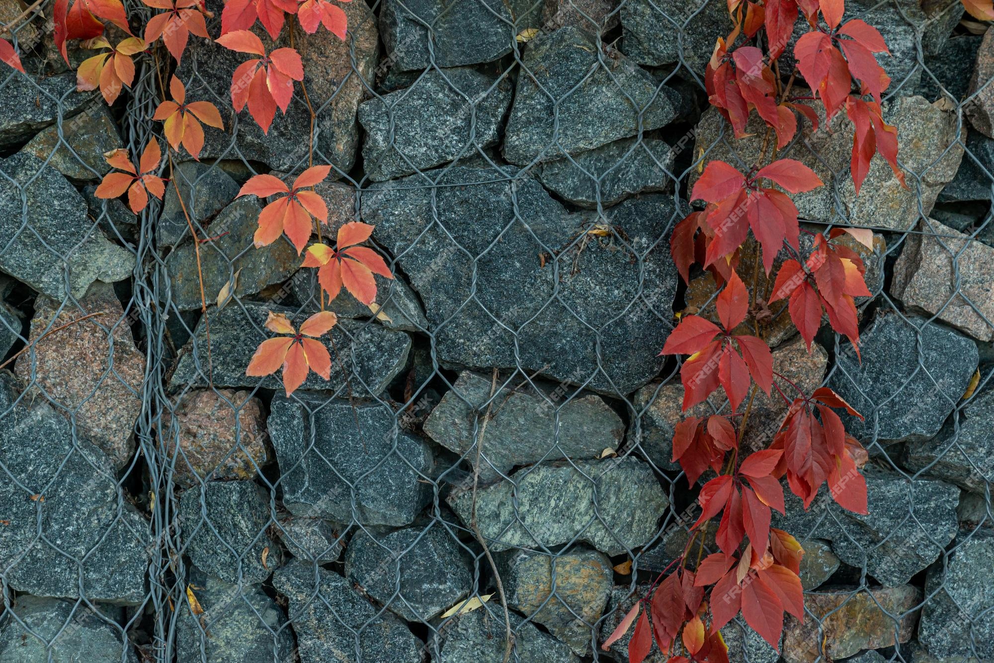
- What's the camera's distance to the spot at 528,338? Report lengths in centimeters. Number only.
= 87.3
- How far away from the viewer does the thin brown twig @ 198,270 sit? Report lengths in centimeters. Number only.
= 90.6
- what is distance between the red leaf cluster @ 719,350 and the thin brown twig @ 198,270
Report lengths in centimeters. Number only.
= 51.1
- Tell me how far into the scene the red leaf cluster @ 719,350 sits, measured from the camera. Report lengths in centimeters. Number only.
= 78.1
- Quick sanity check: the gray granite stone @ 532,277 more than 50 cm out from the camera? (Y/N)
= Y
